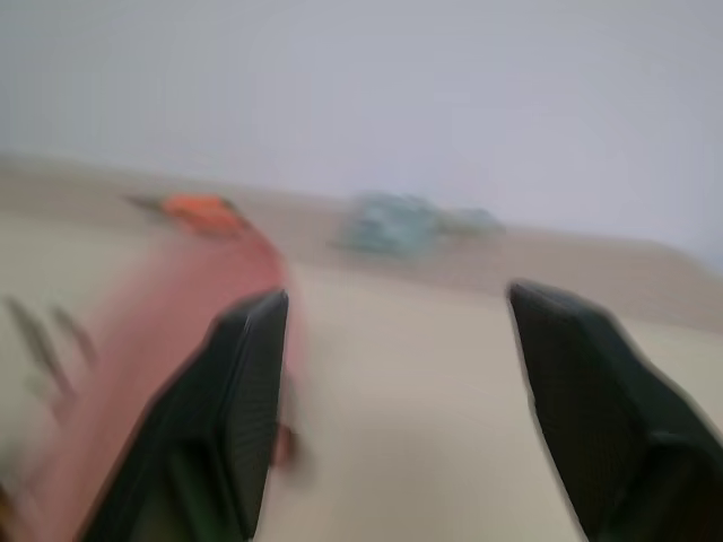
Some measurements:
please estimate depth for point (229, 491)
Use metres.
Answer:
0.063 m.
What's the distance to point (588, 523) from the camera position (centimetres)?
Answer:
7.1 cm.
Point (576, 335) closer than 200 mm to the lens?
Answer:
Yes.
